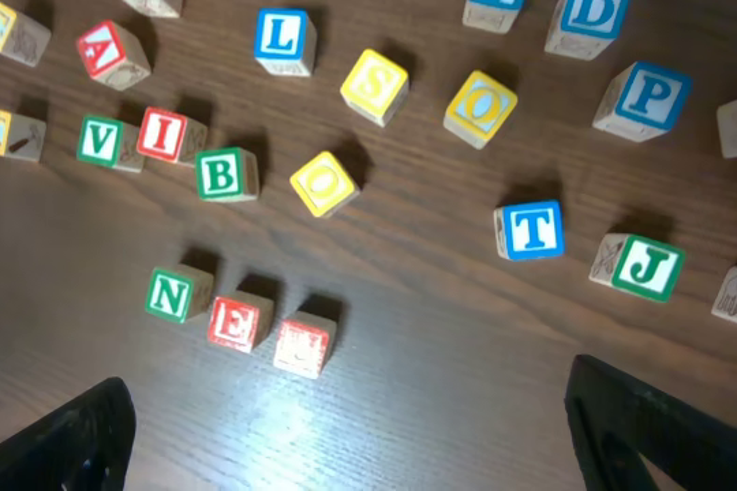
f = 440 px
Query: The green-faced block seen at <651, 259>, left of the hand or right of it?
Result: Right.
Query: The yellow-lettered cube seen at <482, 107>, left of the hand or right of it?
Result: Right.
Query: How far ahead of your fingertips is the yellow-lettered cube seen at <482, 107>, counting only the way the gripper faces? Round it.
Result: 0.18 meters.
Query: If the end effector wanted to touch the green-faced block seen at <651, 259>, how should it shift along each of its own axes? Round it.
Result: Right 0.17 meters, then down 0.03 meters, then forward 0.14 meters.
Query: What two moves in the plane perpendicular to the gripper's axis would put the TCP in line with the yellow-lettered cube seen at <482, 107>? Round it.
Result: Right 0.08 meters, then up 0.04 meters.
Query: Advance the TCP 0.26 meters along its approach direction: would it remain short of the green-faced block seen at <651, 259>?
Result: No.
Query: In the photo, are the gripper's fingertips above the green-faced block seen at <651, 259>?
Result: No.
